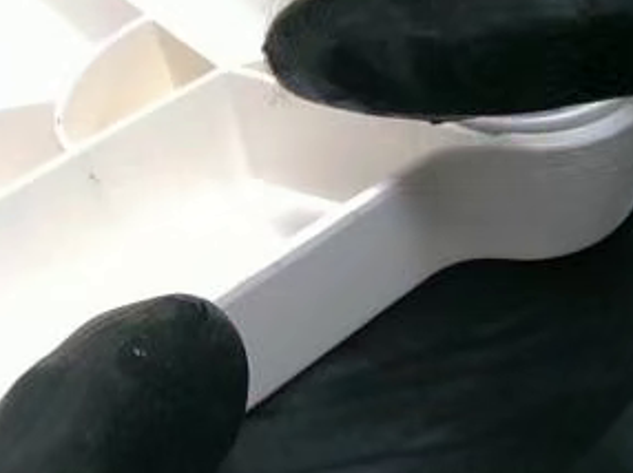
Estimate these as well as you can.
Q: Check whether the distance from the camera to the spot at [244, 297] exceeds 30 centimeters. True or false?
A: false
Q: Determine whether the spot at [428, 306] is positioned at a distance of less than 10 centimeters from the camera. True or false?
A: false
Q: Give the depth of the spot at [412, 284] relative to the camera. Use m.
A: 0.177 meters
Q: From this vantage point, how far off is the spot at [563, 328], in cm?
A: 17.9 centimeters
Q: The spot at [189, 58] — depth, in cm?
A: 19.7 centimeters
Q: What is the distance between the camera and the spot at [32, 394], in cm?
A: 7.5 centimeters
